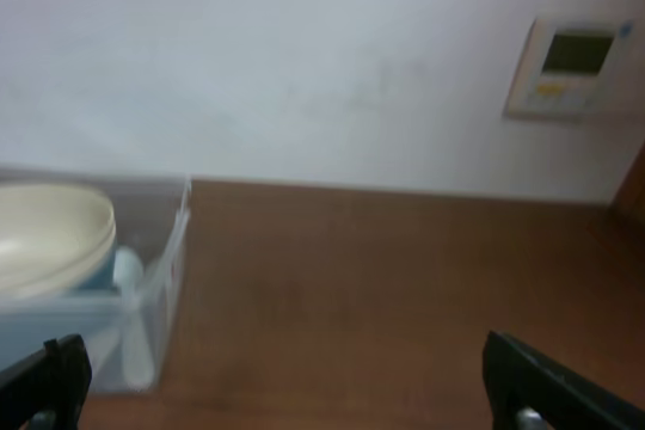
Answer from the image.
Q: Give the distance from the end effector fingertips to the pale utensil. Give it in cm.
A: 16.7
